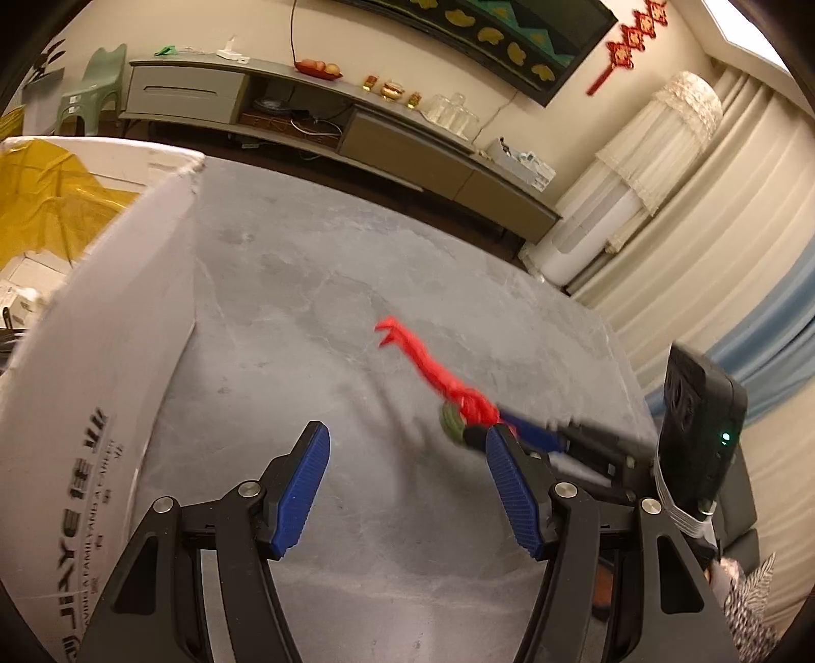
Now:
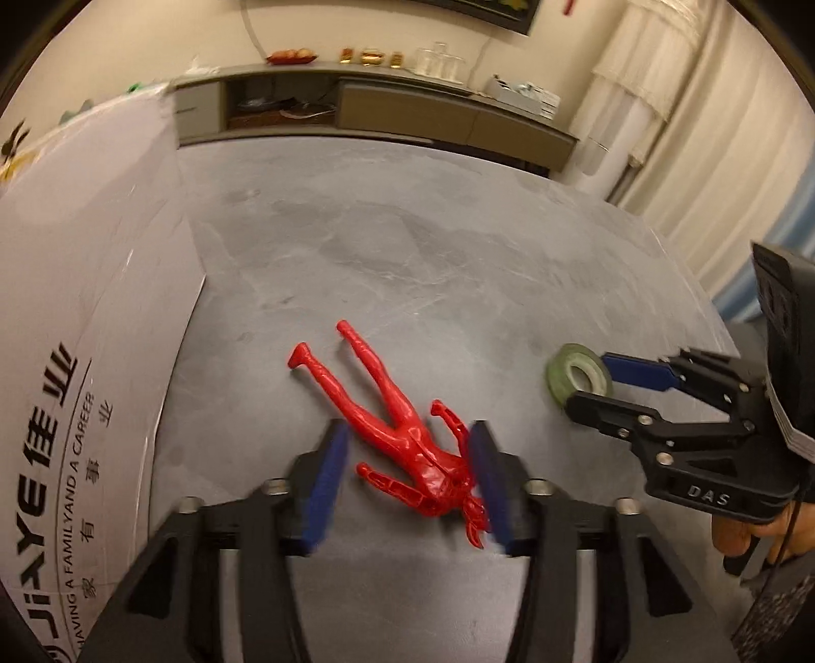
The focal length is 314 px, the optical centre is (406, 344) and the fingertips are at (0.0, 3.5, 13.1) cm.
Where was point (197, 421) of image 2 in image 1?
[178, 456]
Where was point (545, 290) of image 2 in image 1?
[480, 390]
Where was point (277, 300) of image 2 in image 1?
[253, 362]
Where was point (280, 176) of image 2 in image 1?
[274, 224]
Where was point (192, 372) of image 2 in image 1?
[176, 411]
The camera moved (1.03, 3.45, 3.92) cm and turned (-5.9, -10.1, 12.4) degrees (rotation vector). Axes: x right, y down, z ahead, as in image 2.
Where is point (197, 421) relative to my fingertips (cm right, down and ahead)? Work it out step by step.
Same point in image 1: (178, 456)
Lens distortion: too large to triangulate
Depth by eye ≈ 11.9 cm
Right of the camera ≈ -9.7 cm
Down from the camera ≈ 3.5 cm
From the fingertips = (right, down, depth) − fingertips = (-9.7, 3.5, 11.9) − (0.0, 3.5, 13.1) = (-9.7, 0.0, -1.2) cm
Is that point where the fingertips would close? no
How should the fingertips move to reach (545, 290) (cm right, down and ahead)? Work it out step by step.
Same point in image 1: (480, 390)
Lens distortion: too large to triangulate
Depth by eye ≈ 22.7 cm
Right of the camera ≈ 10.9 cm
Down from the camera ≈ -4.2 cm
From the fingertips = (right, down, depth) − fingertips = (10.9, -4.2, 22.7) − (0.0, 3.5, 13.1) = (10.9, -7.7, 9.6) cm
Is that point where the fingertips would close? no
